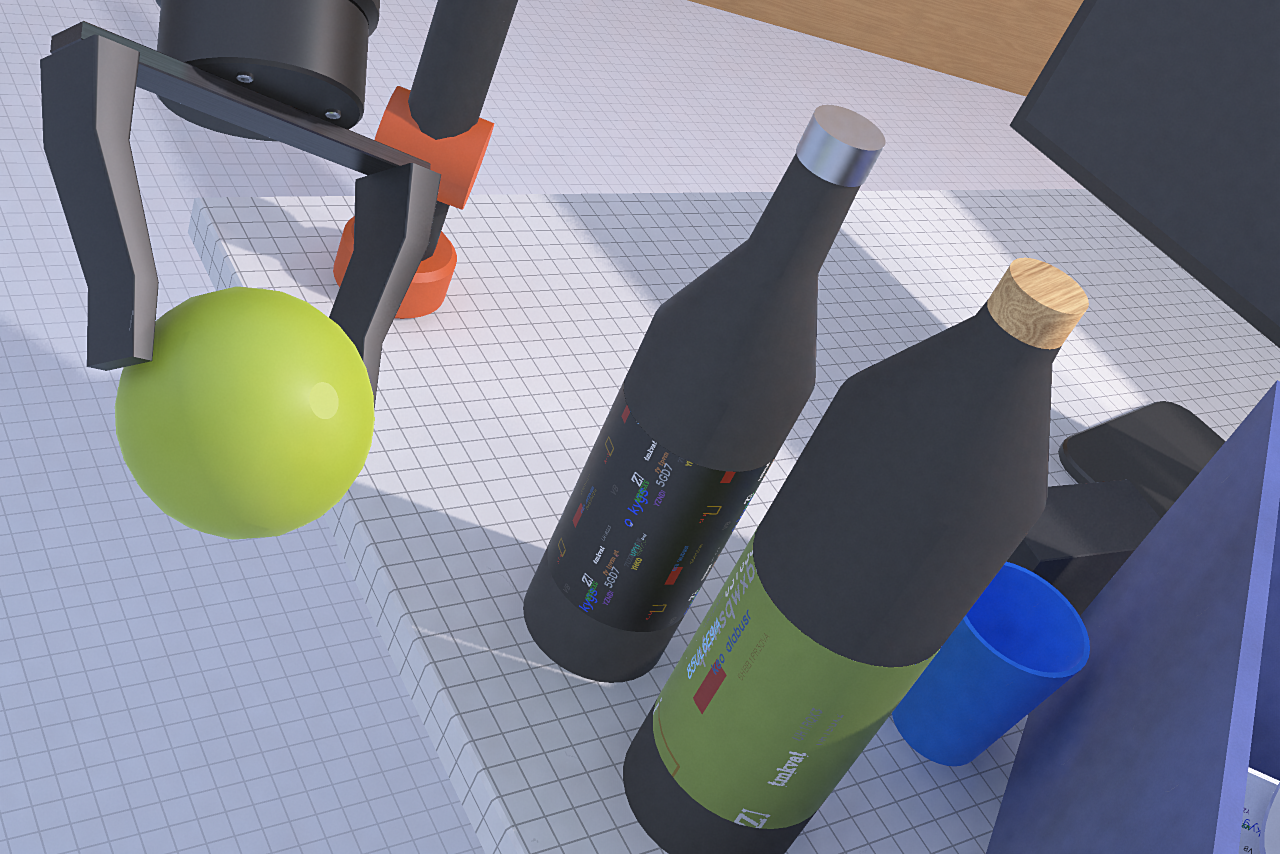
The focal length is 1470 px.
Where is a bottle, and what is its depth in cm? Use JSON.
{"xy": [856, 575], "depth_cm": 54.1}
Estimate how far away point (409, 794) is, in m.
1.381
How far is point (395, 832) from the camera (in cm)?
134.7
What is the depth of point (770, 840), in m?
0.648
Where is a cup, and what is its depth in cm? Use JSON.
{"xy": [985, 680], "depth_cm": 70.9}
